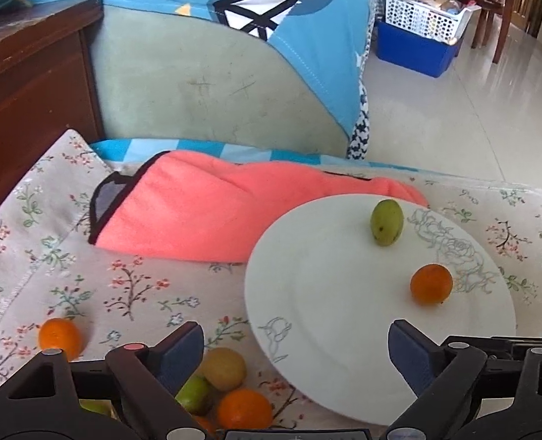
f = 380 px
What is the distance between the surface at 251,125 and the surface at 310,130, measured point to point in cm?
6.8

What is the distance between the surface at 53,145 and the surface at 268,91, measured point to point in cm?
24.2

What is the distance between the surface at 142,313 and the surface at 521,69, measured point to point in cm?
278.3

